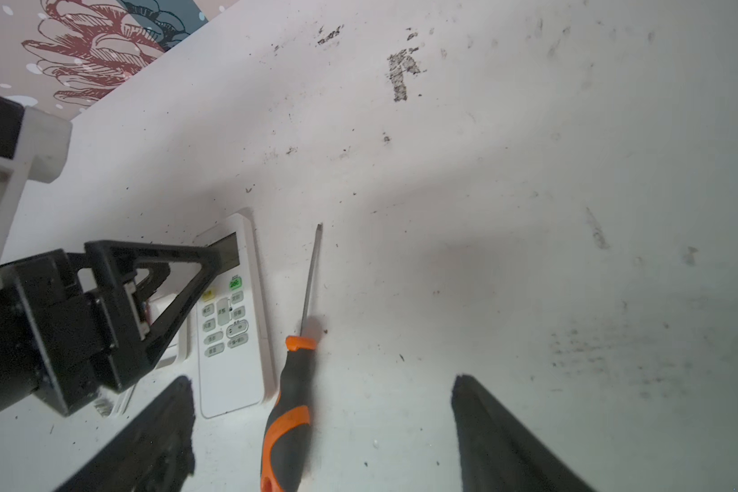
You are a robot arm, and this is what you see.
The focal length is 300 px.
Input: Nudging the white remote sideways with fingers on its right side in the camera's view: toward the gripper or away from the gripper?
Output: away from the gripper
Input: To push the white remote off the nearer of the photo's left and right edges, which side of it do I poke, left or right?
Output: right
